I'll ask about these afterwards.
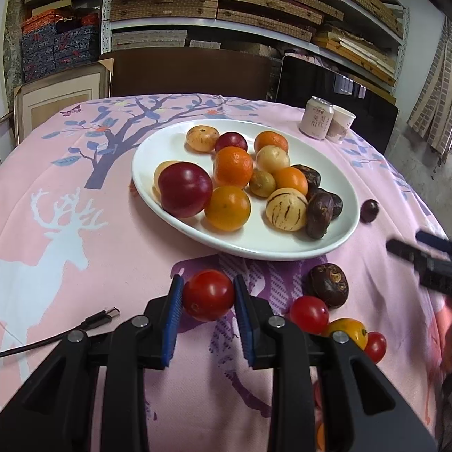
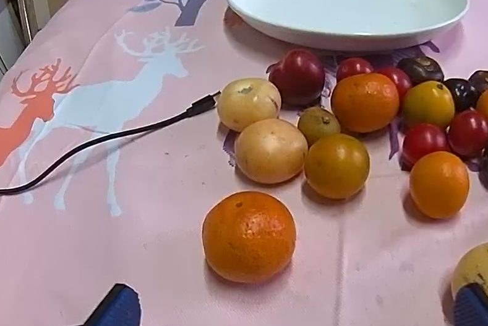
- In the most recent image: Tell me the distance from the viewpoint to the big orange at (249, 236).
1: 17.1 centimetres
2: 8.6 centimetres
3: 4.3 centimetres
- 1
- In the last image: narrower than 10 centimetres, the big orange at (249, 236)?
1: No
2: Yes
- 2
